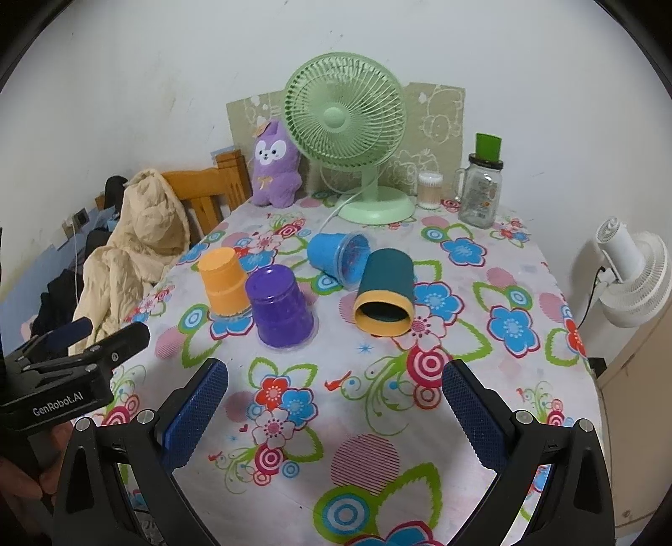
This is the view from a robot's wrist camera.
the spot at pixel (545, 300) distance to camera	29.2 centimetres
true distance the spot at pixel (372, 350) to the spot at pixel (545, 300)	28.1 centimetres
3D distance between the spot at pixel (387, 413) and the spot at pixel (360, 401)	2.9 centimetres
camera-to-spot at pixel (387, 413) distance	21.9 centimetres
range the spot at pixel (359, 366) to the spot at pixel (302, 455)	11.0 centimetres
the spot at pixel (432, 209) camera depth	52.5 centimetres
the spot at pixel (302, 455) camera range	19.4 centimetres
